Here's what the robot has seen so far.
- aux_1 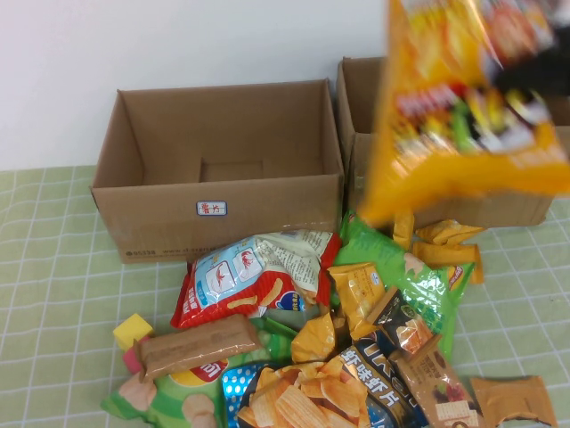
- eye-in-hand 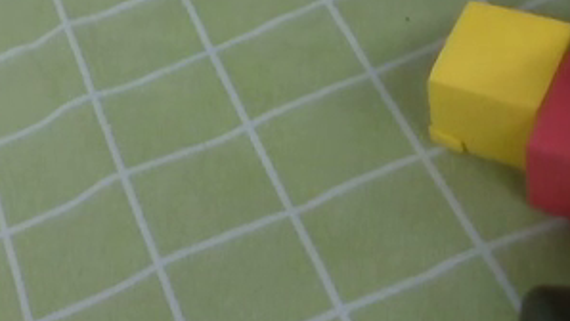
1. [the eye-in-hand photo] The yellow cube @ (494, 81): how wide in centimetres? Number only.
3.5
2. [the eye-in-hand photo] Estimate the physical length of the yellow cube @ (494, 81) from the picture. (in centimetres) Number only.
5.0
